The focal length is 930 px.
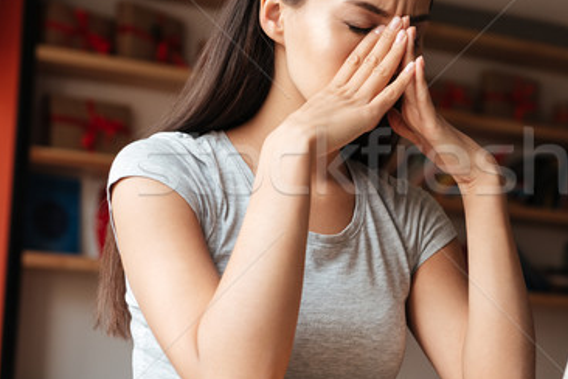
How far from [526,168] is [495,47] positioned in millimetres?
576

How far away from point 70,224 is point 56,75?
570mm

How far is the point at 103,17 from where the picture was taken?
3612 mm

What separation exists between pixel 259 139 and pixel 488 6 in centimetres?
274

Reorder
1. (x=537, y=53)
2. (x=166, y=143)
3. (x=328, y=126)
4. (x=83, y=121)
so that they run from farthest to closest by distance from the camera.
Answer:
(x=537, y=53), (x=83, y=121), (x=166, y=143), (x=328, y=126)

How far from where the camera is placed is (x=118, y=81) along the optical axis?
370 cm

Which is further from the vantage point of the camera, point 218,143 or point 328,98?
point 218,143

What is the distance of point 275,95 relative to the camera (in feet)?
4.58

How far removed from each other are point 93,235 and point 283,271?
278cm

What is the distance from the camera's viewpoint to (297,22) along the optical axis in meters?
1.32

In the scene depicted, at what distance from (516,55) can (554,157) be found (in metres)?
0.51

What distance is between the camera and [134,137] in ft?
12.2

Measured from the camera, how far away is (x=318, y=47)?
4.14 feet

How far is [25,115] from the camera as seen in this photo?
336 centimetres

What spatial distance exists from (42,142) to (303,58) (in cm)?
244

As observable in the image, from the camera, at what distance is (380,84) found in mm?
1128

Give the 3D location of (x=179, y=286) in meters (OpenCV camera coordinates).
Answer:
(-0.11, 0.10, 1.02)

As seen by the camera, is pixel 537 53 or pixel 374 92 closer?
pixel 374 92

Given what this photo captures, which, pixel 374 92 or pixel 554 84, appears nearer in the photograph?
pixel 374 92

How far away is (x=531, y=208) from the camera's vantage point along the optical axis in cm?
411

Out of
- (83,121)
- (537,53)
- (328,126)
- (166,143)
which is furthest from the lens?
(537,53)

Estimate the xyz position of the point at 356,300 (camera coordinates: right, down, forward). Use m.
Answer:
(0.10, 0.15, 1.23)

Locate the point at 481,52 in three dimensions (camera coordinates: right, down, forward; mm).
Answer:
(915, -635, 4245)
